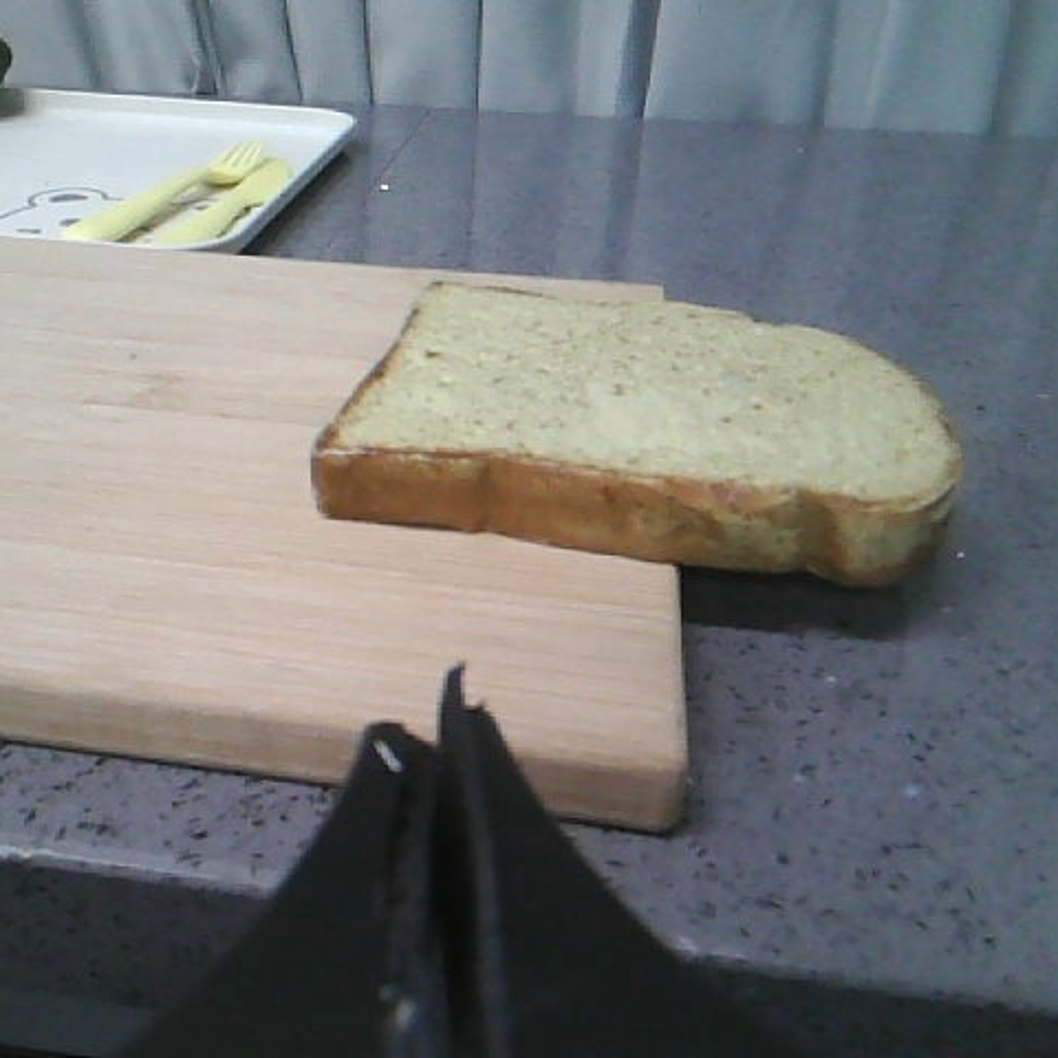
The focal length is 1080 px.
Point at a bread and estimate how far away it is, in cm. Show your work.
Position in the image: (651, 422)
Opposite edges: (360, 389), (960, 473)
Span in pixels = √((960 − 360)² + (473 − 389)²) = 606 px
Physical span ≈ 13.8 cm
Distance = focal length × physical span ÷ span in pixels = 1080 × 13.8 ÷ 606 = 24.6 cm
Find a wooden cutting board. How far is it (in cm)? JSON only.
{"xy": [47, 483], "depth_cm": 26.0}
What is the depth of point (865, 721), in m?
0.219
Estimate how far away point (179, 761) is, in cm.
20.4
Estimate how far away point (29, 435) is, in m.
0.281
